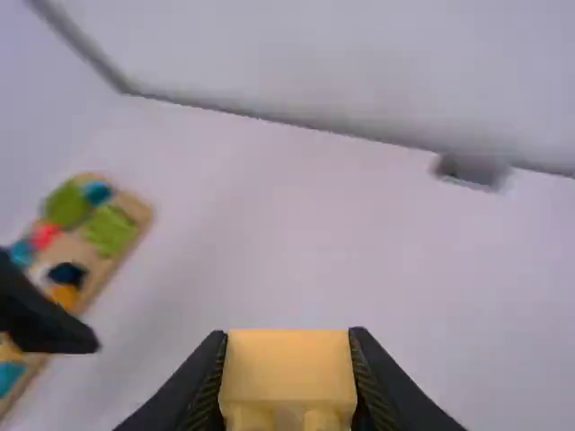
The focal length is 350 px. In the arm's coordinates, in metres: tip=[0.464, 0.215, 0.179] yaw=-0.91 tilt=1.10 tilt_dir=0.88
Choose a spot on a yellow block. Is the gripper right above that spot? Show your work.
Yellow block: at (287, 368)
Going straight down, the gripper lands at: (291, 348)
Offset right in the image ≈ 0.002 m
Offset up in the image ≈ -0.007 m
Image right, in the arm's axes = (cos(yaw), sin(yaw)) = (cos(-0.91), sin(-0.91)) = (0.614, -0.790)
Image up, in the arm's axes = (-sin(yaw), cos(yaw)) = (0.790, 0.614)
Move = offset right · image right + offset up · image up = 0.002 · (0.614, -0.790) + (-0.007) · (0.790, 0.614) = (-0.004, -0.006) m
Goal = tip + move = (0.464, 0.215) + (-0.004, -0.006) = (0.460, 0.209) m
Distance to move = √((-0.004)² + (-0.006)²) = 0.007 m
Lined up (within 0.02 m)? 0.007 < 0.02, so yes
